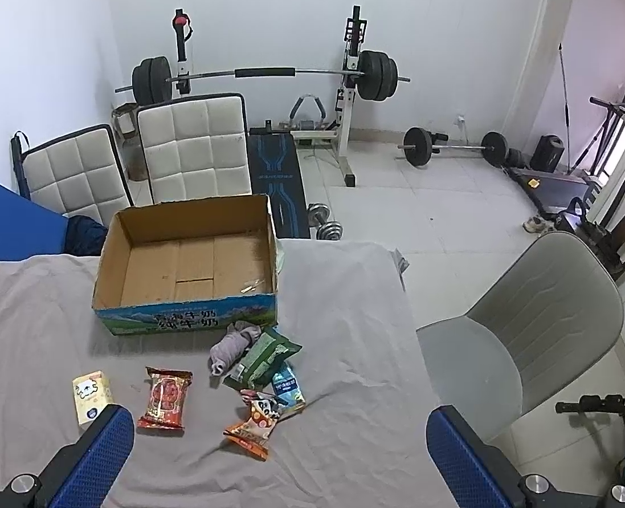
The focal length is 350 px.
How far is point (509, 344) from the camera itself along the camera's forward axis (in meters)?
0.945

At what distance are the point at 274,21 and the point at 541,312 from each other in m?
2.016

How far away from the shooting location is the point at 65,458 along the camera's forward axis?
6.7 centimetres

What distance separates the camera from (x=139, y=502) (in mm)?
386

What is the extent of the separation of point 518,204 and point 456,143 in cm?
71.8

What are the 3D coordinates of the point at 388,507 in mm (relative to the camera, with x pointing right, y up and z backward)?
(127, -381, -427)

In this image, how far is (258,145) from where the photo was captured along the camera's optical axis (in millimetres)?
2018

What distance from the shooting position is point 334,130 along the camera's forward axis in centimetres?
230.8

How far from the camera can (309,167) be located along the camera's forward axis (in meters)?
2.247

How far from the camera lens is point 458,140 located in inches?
102.96

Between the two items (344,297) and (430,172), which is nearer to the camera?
(344,297)

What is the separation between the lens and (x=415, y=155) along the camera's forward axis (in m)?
2.352

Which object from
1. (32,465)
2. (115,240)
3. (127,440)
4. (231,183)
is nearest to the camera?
(127,440)

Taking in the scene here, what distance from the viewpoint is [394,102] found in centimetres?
232.5

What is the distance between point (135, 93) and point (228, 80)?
1.979 feet

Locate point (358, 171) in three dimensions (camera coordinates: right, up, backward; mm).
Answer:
(307, 549, -2263)

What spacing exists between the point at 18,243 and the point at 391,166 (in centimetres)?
219.1

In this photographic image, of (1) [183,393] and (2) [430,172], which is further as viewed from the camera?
(2) [430,172]

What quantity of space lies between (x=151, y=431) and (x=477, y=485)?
55.0 cm

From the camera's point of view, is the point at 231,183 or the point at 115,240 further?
the point at 231,183

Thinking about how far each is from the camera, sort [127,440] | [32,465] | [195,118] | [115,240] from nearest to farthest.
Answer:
[127,440]
[32,465]
[115,240]
[195,118]

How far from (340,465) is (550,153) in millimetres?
3155

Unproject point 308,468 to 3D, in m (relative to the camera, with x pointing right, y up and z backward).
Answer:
(-0.001, -0.324, -0.463)
